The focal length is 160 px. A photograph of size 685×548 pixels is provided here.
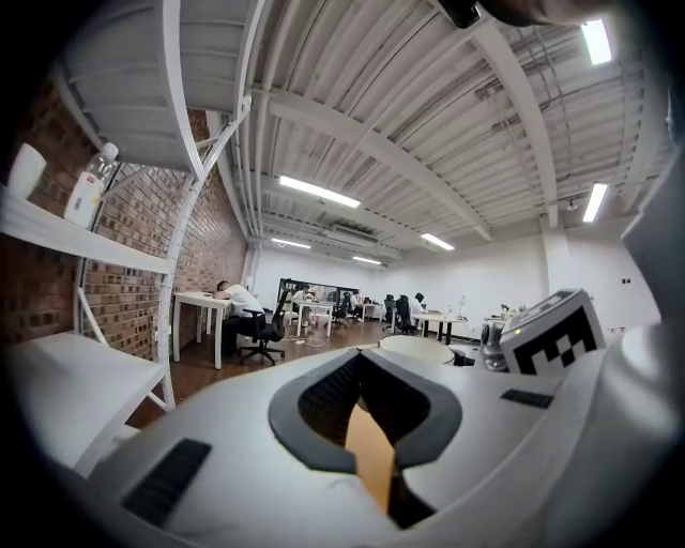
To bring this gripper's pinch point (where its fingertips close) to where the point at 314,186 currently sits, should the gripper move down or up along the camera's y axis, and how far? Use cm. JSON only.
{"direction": "up", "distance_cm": 108.1}

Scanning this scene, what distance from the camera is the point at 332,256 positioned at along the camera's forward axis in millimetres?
4851

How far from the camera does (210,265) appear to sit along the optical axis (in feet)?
6.429

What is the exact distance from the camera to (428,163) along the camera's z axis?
180.5 centimetres

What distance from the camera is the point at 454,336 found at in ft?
11.161

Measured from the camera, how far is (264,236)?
3.945 metres

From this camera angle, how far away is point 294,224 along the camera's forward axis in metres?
3.795

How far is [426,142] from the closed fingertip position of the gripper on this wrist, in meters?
2.274

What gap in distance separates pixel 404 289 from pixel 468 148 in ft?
13.362

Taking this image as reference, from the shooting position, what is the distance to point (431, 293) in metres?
4.164

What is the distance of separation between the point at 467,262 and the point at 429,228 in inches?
51.52

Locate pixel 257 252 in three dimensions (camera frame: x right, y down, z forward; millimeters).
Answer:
(-2485, -501, 3948)

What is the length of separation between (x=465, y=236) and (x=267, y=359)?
16.096 ft

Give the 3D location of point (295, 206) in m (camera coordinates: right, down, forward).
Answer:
(-1.167, -1.394, 3.227)

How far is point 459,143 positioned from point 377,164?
1.089m

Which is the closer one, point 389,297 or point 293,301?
point 293,301

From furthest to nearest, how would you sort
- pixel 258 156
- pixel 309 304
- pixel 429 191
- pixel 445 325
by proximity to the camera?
1. pixel 445 325
2. pixel 309 304
3. pixel 429 191
4. pixel 258 156

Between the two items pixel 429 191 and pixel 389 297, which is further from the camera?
pixel 389 297

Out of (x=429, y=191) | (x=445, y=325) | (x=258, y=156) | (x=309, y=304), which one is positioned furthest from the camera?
(x=445, y=325)

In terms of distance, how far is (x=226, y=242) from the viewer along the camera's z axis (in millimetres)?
2487

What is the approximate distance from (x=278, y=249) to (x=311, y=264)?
1018mm

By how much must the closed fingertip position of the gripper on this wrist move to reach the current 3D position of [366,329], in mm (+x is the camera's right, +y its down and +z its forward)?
(431, 1517, 4047)

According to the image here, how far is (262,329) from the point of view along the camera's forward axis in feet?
5.790

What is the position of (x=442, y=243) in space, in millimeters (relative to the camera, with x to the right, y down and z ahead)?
(1973, -583, 3148)

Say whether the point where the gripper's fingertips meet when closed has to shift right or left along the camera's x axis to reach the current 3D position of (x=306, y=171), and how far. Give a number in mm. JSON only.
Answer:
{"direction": "left", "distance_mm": 684}

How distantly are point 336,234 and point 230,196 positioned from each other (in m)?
2.350

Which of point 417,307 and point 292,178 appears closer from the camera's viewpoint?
point 292,178
